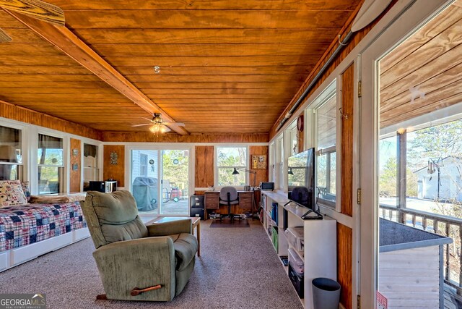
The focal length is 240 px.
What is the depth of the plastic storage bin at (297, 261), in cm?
235.7
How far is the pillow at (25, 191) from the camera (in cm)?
399.2
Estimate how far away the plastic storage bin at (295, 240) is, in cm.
234.8
